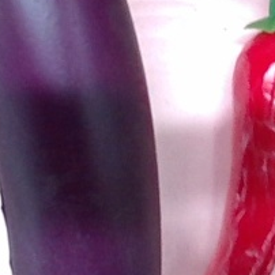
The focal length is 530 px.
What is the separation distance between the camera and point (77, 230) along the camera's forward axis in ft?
0.340

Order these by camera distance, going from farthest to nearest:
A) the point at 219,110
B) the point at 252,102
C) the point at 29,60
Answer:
the point at 219,110 → the point at 252,102 → the point at 29,60

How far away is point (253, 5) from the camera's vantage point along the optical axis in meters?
0.193

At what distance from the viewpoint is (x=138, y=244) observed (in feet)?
0.364

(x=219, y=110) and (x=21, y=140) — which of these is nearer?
(x=21, y=140)

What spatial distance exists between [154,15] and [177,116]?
0.131ft

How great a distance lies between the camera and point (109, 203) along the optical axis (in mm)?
104

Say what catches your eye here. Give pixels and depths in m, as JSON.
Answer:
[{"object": "eggplant", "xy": [53, 119], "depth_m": 0.096}]

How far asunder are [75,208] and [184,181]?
0.361ft

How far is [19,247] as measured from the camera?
0.361 feet

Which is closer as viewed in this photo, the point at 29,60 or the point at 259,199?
the point at 29,60

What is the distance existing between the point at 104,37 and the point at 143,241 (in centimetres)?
4.4

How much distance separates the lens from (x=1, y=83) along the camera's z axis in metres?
0.095

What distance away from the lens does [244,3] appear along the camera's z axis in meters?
0.193

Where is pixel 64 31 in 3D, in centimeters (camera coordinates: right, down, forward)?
(-1.3, -1.8, 9.2)

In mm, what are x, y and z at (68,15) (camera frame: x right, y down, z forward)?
(-12, -21, 91)

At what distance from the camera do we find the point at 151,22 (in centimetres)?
20.5

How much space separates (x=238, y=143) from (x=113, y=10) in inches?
4.27
